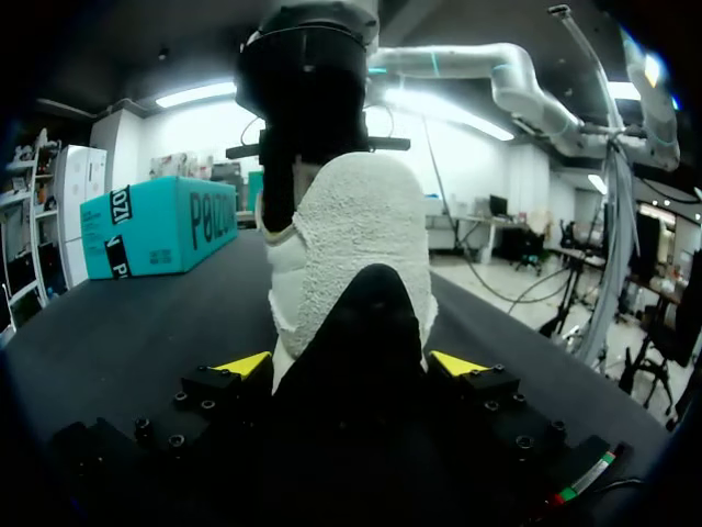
Query: Relative to the camera, is pixel (214,350) farther off than pixel (416,129)?
Result: no
Query: Tell me the distance from the viewpoint to pixel (453,126).
Result: Pixel (453,126) is at a depth of 3.21 m.
Query: Pixel (449,108) closer than 2 m to the lens?
Result: no
Query: From the camera's point of view, is pixel (529,242) more than 6 m away?
Result: no
Query: pixel (507,127) further than 6 m from cam
Result: no
Query: What distance separates pixel (407,130) from the camera?
Result: The distance from the camera to pixel (407,130) is 3.03 m.
